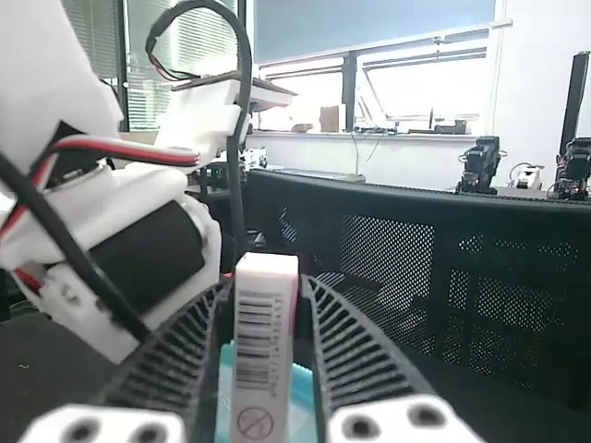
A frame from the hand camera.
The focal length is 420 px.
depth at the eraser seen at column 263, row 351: 12 centimeters
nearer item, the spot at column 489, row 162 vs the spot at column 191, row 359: The spot at column 191, row 359
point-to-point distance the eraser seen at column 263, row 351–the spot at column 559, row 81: 249 centimeters
